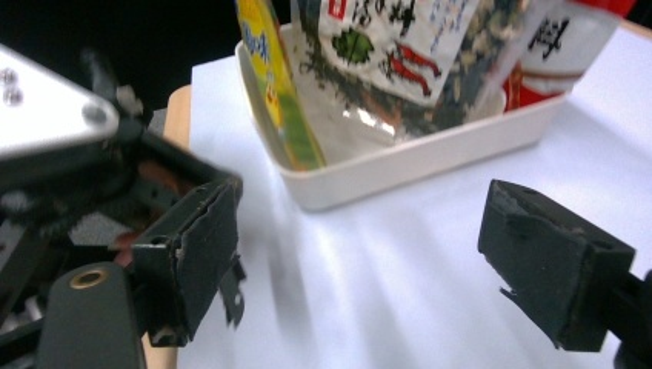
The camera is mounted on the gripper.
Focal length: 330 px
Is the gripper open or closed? The gripper is open.
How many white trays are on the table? One tray
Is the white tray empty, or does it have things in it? The white tray has packets in it.
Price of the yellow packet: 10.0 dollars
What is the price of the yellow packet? The yellow packet costs 10.0 dollars.
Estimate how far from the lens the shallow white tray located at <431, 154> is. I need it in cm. The depth is 23.5 centimetres.
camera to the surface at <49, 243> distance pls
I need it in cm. About 14.7 centimetres.
